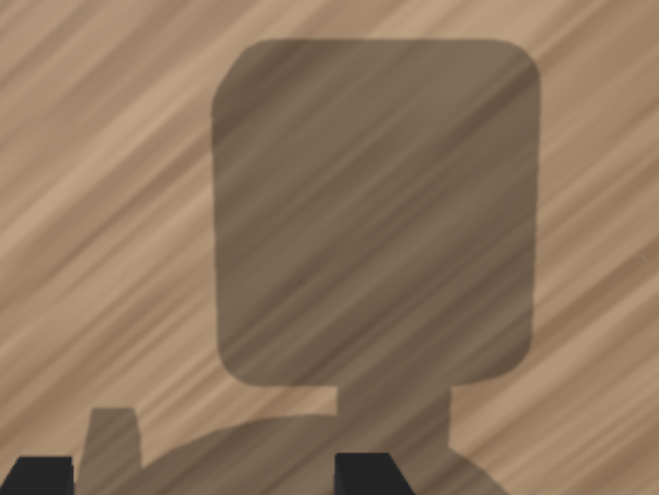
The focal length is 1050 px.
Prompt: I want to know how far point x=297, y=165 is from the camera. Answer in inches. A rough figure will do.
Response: 8 inches.

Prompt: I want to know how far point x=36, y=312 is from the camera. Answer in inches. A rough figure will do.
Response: 8 inches.

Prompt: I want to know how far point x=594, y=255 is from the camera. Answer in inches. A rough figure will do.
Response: 9 inches.

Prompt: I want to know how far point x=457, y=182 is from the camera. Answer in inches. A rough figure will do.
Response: 9 inches.

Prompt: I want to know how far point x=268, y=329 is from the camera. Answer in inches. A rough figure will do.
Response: 9 inches.

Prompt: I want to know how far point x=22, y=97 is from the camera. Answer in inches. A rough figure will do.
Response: 8 inches.

